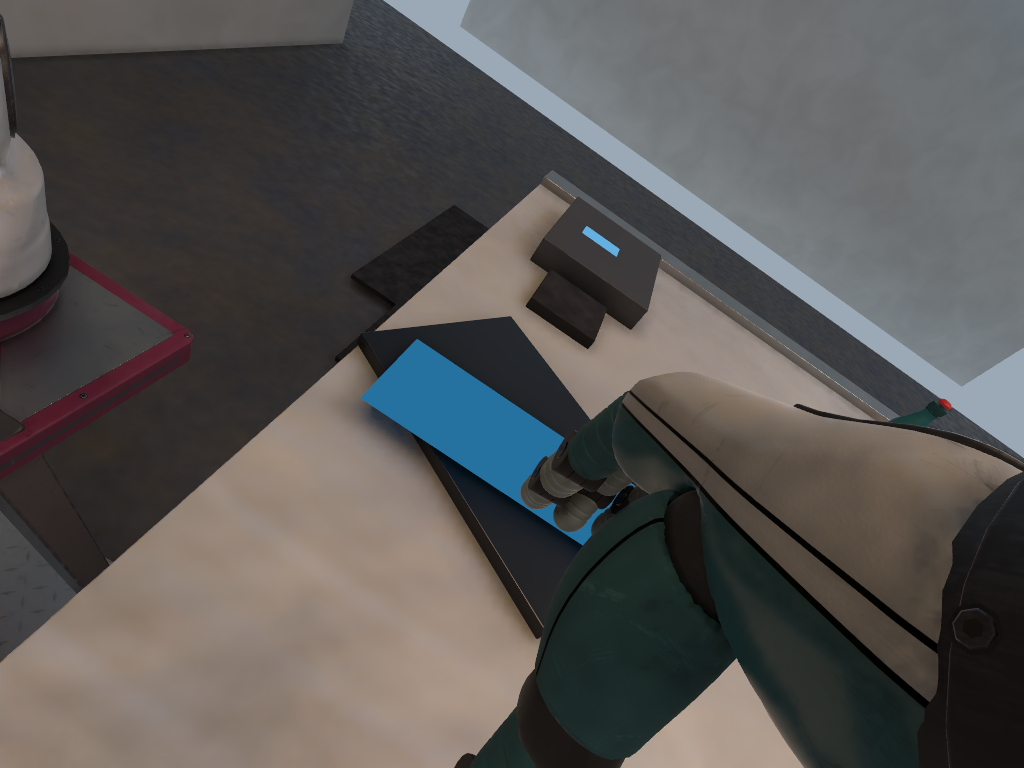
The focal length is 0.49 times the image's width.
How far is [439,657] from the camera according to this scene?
0.41 metres

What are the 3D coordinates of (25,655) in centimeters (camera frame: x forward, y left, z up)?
(30.3, 28.1, -15.7)

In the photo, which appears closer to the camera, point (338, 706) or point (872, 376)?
point (338, 706)

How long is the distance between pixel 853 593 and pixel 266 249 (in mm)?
2124

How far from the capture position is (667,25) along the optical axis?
499.1 cm

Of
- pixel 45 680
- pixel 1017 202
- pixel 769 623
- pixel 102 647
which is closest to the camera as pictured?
pixel 769 623

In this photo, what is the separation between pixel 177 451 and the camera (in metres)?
1.28

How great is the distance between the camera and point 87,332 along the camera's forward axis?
0.45 meters

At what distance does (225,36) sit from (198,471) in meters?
2.54

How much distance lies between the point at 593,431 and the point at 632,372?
2.330 ft

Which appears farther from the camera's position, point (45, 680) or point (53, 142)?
point (53, 142)

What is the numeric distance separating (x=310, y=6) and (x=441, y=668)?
381.0 cm

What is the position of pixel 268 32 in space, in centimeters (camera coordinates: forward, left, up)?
(292.8, 135.8, 196.0)

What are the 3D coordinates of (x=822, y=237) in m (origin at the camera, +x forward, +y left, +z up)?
(5.549, -3.282, 1.548)

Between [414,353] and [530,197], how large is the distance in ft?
2.18

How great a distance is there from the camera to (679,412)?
4.14 inches

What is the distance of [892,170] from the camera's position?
5055mm

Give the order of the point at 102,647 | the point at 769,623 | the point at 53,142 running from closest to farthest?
the point at 769,623
the point at 102,647
the point at 53,142

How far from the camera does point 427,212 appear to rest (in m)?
2.64

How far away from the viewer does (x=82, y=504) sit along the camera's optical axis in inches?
43.92

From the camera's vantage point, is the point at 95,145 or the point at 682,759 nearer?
the point at 682,759

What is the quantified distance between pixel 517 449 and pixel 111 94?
246.7 centimetres

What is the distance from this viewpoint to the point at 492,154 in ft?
11.78
